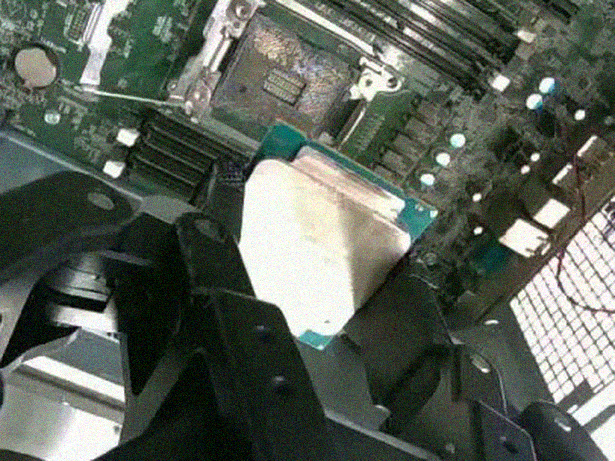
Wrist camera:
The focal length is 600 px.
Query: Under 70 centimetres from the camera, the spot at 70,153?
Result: yes
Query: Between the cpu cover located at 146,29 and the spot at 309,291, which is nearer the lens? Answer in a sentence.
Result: The spot at 309,291 is nearer.
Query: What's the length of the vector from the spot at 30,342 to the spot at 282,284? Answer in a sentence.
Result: It's about 6.1 centimetres.
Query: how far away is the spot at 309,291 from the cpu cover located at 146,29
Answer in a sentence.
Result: It's about 20.1 centimetres.
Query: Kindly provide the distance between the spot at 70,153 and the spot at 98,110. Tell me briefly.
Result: Close to 3.2 centimetres.
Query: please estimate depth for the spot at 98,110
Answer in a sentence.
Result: The camera is 31.3 centimetres from the spot at 98,110.
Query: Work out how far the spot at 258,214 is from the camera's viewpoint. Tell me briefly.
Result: About 13.8 centimetres from the camera.
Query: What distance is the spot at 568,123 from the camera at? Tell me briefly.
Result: Roughly 31.9 centimetres.
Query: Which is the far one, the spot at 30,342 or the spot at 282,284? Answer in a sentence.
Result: My answer is the spot at 282,284.
